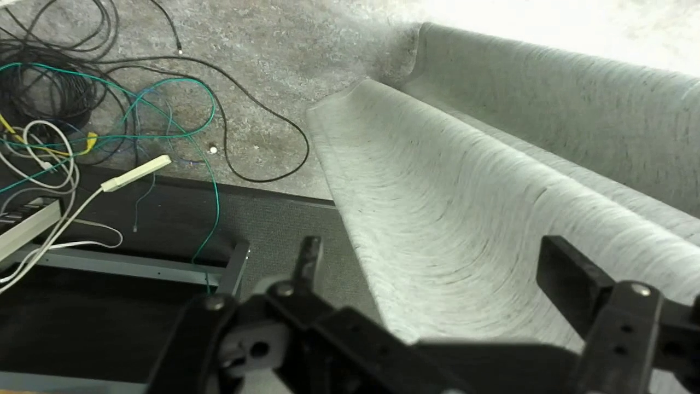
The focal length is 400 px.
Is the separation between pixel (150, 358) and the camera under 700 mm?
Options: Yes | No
No
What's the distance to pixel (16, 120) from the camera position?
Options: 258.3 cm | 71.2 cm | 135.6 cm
135.6 cm
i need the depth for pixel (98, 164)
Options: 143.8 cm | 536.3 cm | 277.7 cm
143.8 cm
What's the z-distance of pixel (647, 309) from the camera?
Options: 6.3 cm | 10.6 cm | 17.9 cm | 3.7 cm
10.6 cm
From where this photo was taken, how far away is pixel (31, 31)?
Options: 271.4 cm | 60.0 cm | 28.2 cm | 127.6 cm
127.6 cm
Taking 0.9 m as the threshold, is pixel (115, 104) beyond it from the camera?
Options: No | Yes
Yes
